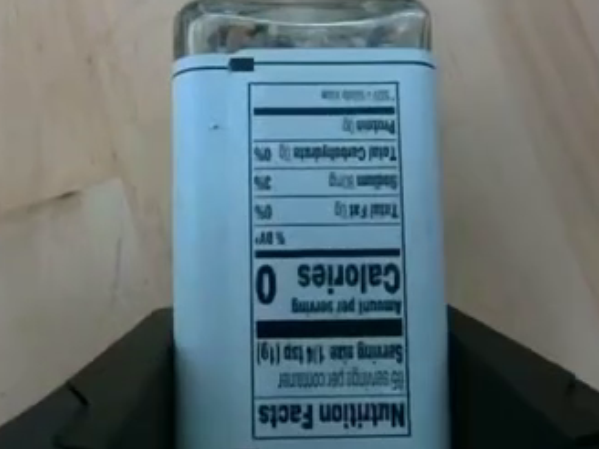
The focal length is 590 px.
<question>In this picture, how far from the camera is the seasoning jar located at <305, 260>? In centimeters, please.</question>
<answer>8.6</answer>
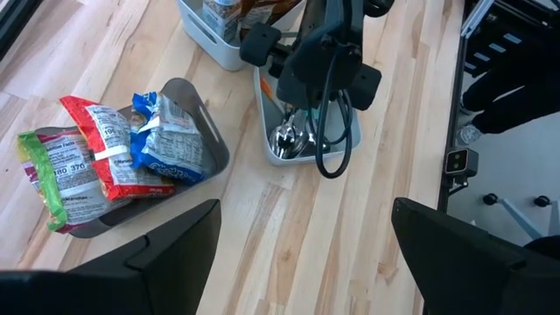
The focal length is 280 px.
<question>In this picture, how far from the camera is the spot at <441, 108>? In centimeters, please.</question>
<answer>57.2</answer>
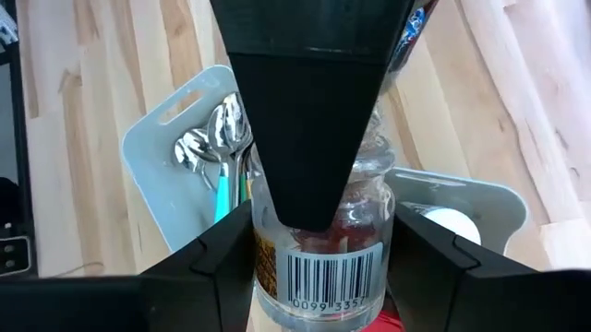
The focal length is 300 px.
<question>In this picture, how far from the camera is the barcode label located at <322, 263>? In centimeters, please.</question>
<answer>7.3</answer>
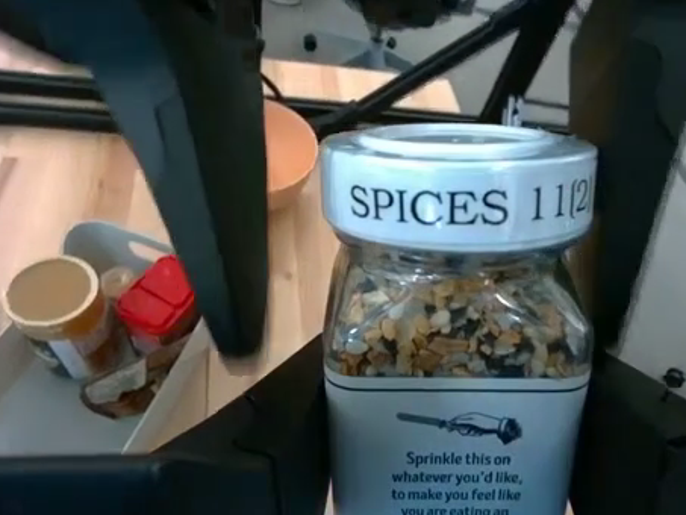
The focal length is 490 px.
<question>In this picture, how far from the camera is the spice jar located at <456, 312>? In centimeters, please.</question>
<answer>7.1</answer>
